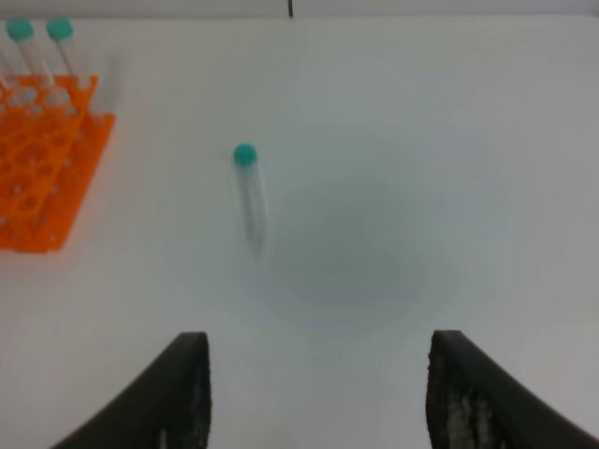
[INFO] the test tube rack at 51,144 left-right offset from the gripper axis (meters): 0.197 to the left
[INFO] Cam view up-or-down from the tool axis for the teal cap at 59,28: up
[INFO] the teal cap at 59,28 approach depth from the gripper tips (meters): 0.366
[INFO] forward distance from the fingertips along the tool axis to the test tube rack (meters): 0.339
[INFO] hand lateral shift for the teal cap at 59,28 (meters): 0.187 to the left
